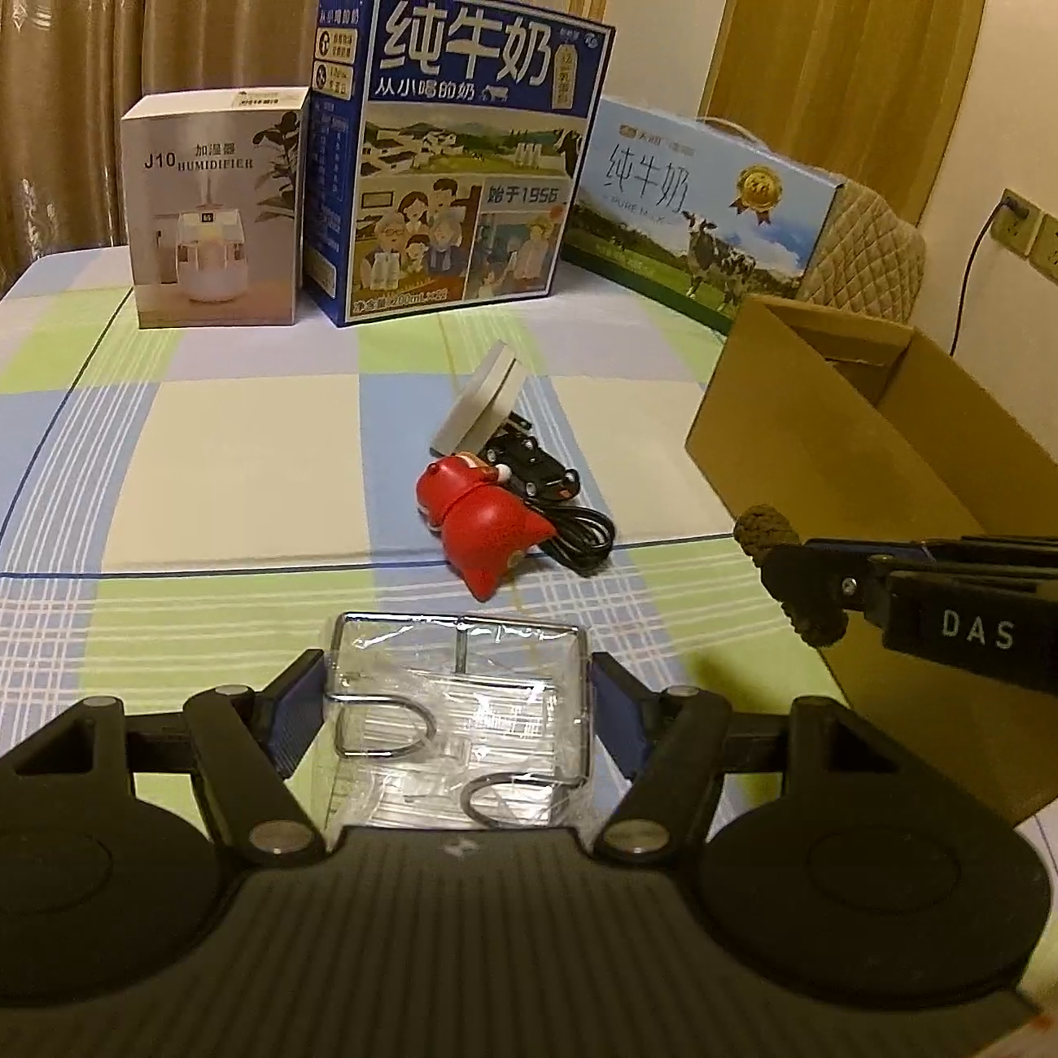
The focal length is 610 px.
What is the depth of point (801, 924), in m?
0.042
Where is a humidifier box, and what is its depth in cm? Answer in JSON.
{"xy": [216, 159], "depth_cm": 35.4}
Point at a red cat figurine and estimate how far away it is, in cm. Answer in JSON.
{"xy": [487, 526], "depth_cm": 29.7}
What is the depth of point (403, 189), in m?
0.413
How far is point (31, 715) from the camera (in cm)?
21.5
